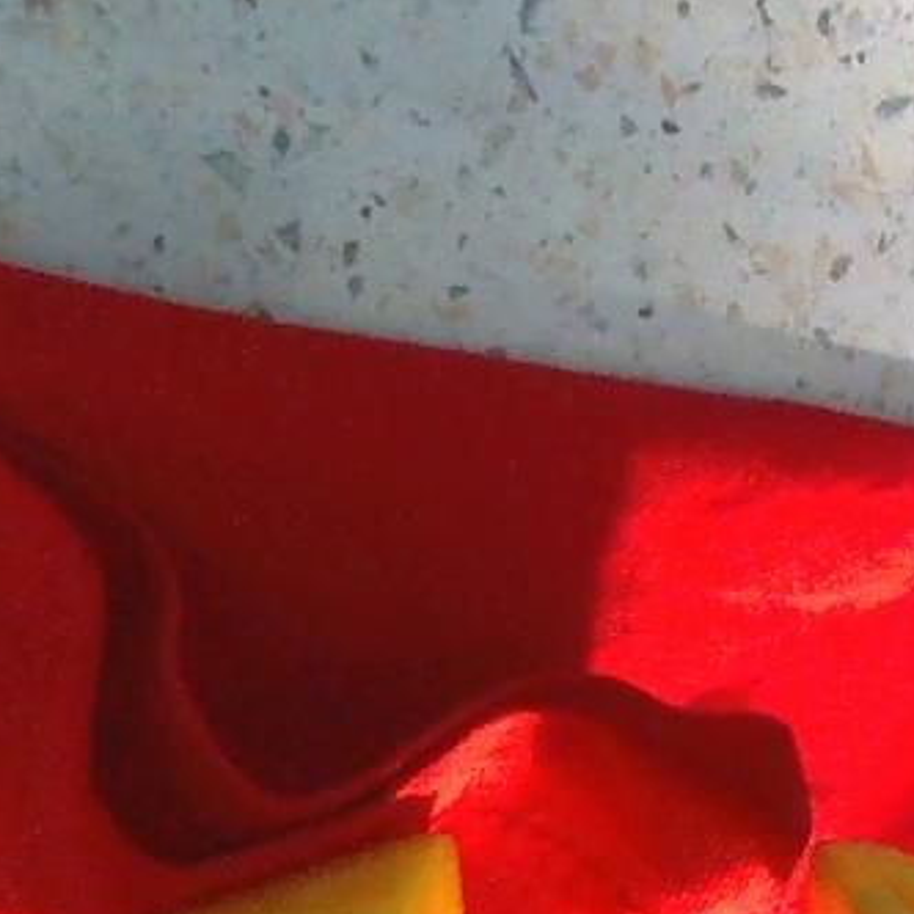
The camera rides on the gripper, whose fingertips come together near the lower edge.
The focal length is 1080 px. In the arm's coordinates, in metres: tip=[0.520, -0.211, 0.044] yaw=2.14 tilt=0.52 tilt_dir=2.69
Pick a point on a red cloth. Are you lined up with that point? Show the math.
Red cloth: pixel (141, 607)
Where the gripper would land: (614, 875)
Error right in the picture ≈ -0.037 m
Error up in the picture ≈ 0.026 m
Picture right, in the arm's axes = (cos(yaw), sin(yaw)) = (cos(2.14), sin(2.14)) = (-0.539, 0.842)
Picture up, in the arm's axes = (-sin(yaw), cos(yaw)) = (-0.842, -0.539)
Move = error right × picture right + error up × picture up = -0.037 × (-0.539, 0.842) + 0.026 × (-0.842, -0.539) = (-0.002, -0.045) m
New position = tip + move = (0.520, -0.211) + (-0.002, -0.045) = (0.518, -0.256) m
Length of the move = √((-0.002)² + (-0.045)²) = 0.045 m
Lined up (within 0.02 m)? 0.045 ≥ 0.02, so no
